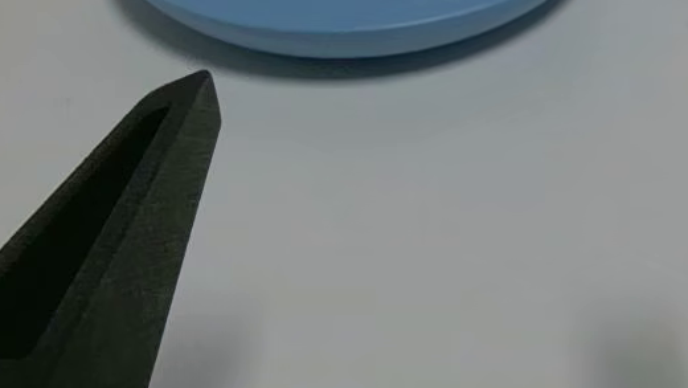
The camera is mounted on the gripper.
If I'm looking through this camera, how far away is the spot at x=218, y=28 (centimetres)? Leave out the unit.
27.6
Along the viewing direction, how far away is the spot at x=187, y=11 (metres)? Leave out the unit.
0.276
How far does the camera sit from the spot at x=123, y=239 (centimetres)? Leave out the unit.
9.2
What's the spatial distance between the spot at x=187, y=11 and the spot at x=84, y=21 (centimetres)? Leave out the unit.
6.8
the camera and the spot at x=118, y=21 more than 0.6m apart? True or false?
false
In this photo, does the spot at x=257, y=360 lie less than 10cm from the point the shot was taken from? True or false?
false
